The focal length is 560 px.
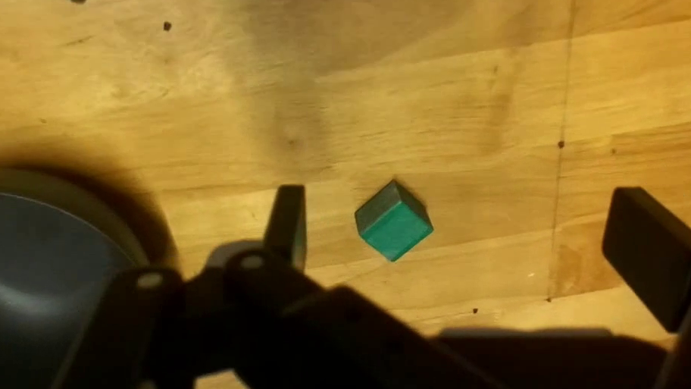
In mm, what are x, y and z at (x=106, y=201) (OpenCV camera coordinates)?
(-161, 4, 379)

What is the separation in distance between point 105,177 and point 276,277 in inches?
11.79

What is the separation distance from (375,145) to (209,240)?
136 millimetres

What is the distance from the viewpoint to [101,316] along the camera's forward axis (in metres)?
0.10

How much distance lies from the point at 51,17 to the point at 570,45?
1.046 feet

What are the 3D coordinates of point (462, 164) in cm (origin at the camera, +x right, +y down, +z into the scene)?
(8.3, -2.2, 39.1)

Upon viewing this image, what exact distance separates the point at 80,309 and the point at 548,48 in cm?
37.6

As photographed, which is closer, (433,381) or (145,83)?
(433,381)

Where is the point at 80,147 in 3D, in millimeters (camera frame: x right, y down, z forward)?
(-169, -30, 360)

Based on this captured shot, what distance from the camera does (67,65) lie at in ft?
1.10

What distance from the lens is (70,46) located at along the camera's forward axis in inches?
13.01

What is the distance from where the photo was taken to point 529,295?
45.5 cm

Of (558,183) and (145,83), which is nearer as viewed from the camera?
(145,83)

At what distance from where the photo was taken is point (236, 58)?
1.122 feet

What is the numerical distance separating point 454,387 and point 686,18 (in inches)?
15.00

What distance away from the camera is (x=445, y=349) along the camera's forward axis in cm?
8.2

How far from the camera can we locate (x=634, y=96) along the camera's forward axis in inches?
14.96

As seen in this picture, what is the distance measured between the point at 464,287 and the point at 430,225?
8.1 centimetres

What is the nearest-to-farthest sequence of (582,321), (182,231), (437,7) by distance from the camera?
(437,7)
(182,231)
(582,321)

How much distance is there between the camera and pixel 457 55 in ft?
1.17

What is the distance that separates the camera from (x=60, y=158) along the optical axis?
0.36m

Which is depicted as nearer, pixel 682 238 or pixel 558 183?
pixel 682 238

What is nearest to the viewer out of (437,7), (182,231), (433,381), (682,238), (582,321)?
(433,381)
